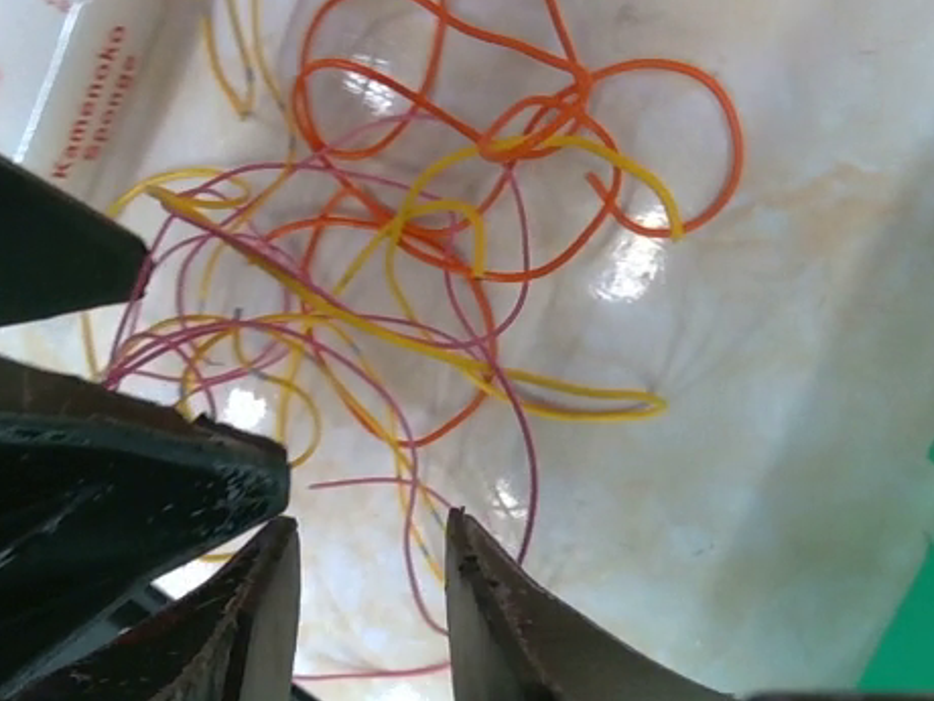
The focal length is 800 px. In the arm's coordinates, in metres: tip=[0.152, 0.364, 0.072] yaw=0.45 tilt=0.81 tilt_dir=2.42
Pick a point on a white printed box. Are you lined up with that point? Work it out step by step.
White printed box: pixel (13, 31)
Spot straight below the gripper: (466, 470)
Error right in the image ≈ -0.108 m
Error up in the image ≈ 0.109 m
Image right, in the arm's axes = (cos(yaw), sin(yaw)) = (cos(0.45), sin(0.45)) = (0.900, 0.435)
Image up, in the arm's axes = (-sin(yaw), cos(yaw)) = (-0.435, 0.900)
Move = error right × image right + error up × image up = -0.108 × (0.900, 0.435) + 0.109 × (-0.435, 0.900) = (-0.145, 0.051) m
New position = tip + move = (0.152, 0.364) + (-0.145, 0.051) = (0.007, 0.415) m
Length of the move = √((-0.145)² + 0.051²) = 0.154 m
Lined up (within 0.02 m)? 0.154 ≥ 0.02, so no
